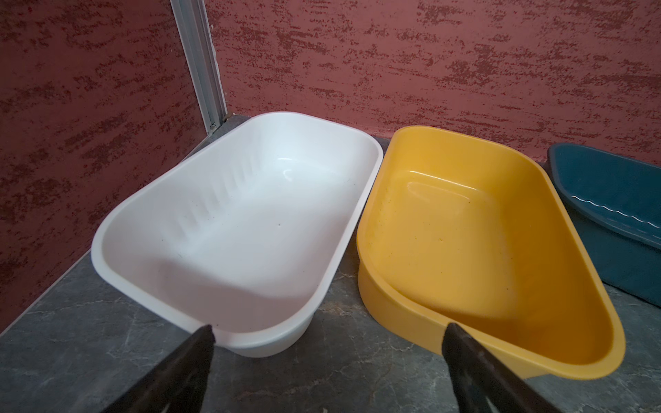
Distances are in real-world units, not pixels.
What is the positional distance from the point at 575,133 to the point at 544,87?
0.355ft

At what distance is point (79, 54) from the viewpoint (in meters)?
0.23

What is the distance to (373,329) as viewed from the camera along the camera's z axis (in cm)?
18.8

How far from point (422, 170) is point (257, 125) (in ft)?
0.74

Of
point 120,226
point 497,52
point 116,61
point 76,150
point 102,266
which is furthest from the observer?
point 497,52

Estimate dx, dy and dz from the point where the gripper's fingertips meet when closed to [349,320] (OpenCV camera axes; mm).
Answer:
(18, 38, 96)

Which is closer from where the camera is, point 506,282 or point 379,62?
point 506,282

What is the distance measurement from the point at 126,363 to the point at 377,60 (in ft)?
1.43

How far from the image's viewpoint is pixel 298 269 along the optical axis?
21.3cm

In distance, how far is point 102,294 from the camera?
7.50 inches

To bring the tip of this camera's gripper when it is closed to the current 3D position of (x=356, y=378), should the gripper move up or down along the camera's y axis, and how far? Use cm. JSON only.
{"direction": "down", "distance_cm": 6.4}

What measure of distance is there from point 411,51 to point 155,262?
1.337 feet

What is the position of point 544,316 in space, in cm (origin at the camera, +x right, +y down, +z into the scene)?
(16.7, 8.0, 17.9)

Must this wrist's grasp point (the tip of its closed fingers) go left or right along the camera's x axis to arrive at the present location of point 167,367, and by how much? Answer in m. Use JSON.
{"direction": "left", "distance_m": 0.048}

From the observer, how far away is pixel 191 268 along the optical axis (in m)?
0.21

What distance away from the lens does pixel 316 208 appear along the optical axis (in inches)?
10.60

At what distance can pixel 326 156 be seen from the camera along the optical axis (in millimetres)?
311

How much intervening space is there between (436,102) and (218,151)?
35.1 centimetres

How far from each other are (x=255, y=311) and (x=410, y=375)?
125 mm

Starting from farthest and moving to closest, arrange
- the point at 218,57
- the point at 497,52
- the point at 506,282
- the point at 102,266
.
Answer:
1. the point at 218,57
2. the point at 497,52
3. the point at 506,282
4. the point at 102,266

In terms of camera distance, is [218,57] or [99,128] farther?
[218,57]

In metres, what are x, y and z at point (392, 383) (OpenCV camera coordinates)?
(0.045, 0.118, 0.164)

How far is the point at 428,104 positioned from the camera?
39.7 centimetres

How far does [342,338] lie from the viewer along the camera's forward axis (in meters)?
0.18

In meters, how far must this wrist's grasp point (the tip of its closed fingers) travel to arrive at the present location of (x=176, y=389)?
0.05

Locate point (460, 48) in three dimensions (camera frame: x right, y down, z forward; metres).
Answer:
(0.193, -0.214, 0.339)

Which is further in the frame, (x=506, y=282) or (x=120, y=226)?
(x=506, y=282)
